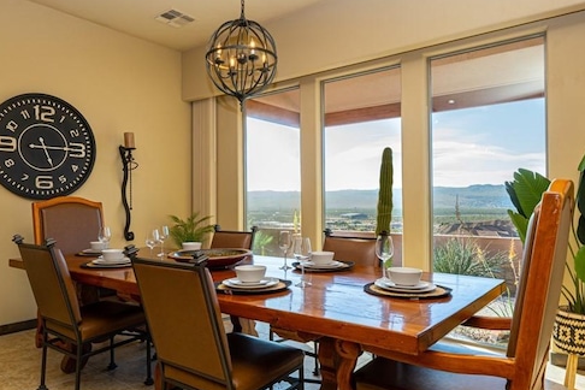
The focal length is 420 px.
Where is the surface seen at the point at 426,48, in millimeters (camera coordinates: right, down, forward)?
(1149, -1255, 3611)

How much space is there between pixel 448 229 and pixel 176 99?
12.0 ft

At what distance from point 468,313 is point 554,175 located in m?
1.90

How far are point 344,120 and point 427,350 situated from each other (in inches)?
120

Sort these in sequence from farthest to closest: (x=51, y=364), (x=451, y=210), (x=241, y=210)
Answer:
(x=241, y=210) → (x=451, y=210) → (x=51, y=364)

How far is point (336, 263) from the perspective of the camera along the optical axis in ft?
8.41

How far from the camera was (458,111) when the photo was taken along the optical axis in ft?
11.7

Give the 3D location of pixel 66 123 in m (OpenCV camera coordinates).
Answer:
(-2.30, -0.73, 4.15)

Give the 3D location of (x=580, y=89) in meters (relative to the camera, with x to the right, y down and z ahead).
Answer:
(1.99, -0.73, 2.94)

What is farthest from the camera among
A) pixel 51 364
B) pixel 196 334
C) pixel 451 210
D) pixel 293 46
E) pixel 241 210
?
pixel 241 210

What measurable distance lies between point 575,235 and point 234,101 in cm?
369

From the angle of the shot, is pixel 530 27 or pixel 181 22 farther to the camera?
pixel 181 22

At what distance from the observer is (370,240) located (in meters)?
2.83

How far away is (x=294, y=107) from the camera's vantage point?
459cm

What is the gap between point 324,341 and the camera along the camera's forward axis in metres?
1.72

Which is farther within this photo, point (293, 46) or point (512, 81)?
point (293, 46)

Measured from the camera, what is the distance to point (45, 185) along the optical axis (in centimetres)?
398

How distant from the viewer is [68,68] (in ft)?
13.8

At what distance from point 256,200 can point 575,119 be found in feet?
10.5

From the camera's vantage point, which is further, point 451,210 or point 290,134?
point 290,134

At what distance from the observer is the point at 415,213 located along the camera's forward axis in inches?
144

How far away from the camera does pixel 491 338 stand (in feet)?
11.2

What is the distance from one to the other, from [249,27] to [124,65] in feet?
9.05
